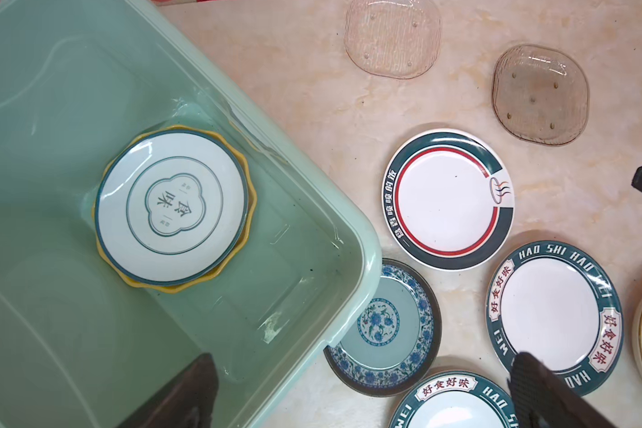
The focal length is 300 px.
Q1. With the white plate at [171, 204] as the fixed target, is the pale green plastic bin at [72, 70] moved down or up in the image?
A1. down

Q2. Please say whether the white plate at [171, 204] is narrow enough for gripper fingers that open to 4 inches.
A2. nope

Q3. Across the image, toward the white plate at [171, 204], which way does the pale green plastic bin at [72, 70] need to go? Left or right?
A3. right

